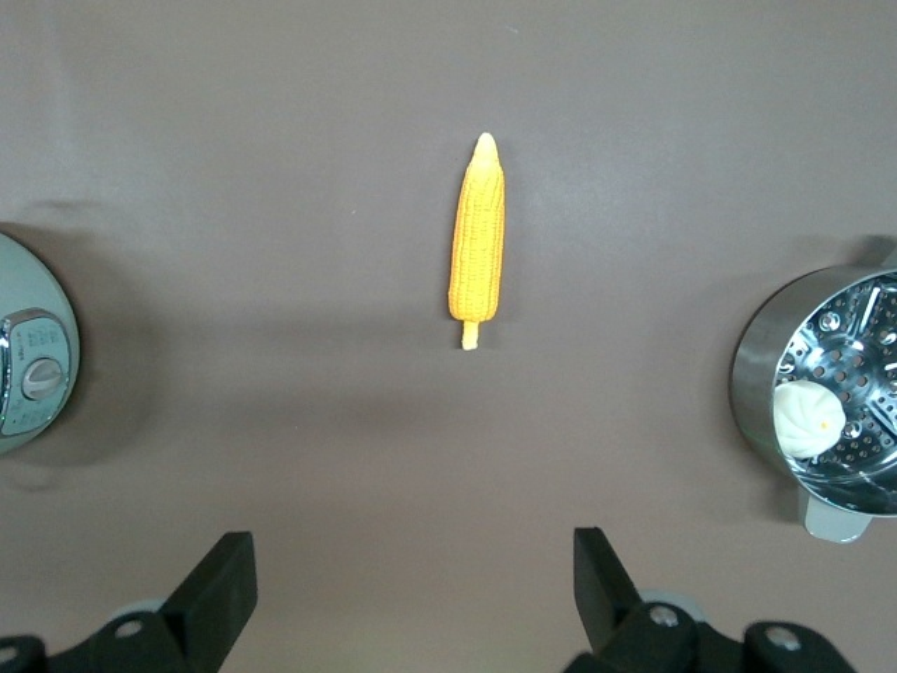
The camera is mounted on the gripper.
| the corn vertical displacement from TCP boresight, wrist camera | Up 0.108 m |
| the corn ahead of fingertips along the gripper's axis | 0.370 m |
| the corn left/right of gripper | Right |
